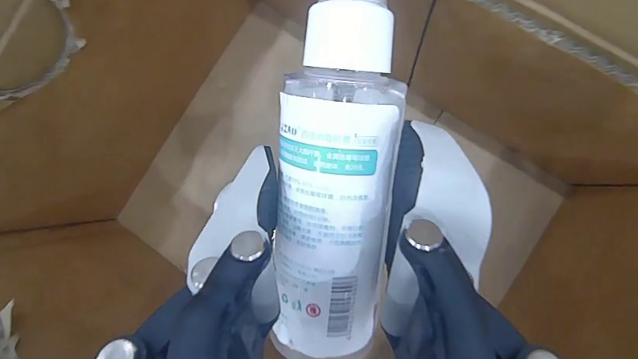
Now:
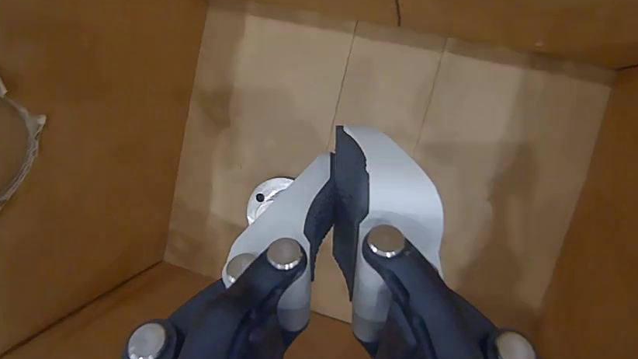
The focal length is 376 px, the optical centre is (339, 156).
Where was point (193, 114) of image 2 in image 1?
[200, 96]
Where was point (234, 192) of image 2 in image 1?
[209, 179]
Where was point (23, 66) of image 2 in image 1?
out of view
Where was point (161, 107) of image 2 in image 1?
[177, 78]
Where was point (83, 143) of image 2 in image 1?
[102, 79]
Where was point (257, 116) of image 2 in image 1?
[257, 118]
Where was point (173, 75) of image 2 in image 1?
[198, 55]
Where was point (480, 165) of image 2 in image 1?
hidden
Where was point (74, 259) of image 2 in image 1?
[43, 181]
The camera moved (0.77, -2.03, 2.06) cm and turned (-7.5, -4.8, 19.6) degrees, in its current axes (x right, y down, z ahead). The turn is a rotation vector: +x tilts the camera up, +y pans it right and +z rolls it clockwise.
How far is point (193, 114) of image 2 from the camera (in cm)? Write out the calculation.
Same point in image 1: (200, 96)
Lens distortion: small
With the camera's turn undone = (200, 96) rotated by (7.5, 4.8, -19.6) degrees = (212, 93)
Parallax in y = 93 − 114 = -21 px
Pixels from centre = 93 − 156 = -63 px
Depth = (focal length × move down − pixels from centre × move ahead) / parallax = (376 × (-2.03) − (-63) × 2.06) / (-21) = (-763.28 − (-129.78)) / (-21) = -633.5 / (-21) = 30.2 cm
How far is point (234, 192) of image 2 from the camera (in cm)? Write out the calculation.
Same point in image 1: (209, 179)
Lens distortion: small
With the camera's turn undone = (209, 179) rotated by (7.5, 4.8, -19.6) degrees = (250, 166)
Parallax in y = 166 − 192 = -26 px
Pixels from centre = 166 − 156 = 10 px
Depth = (focal length × move down − pixels from centre × move ahead) / parallax = (376 × (-2.03) − 10 × 2.06) / (-26) = (-763.28 − 20.6) / (-26) = -783.88 / (-26) = 30.1 cm
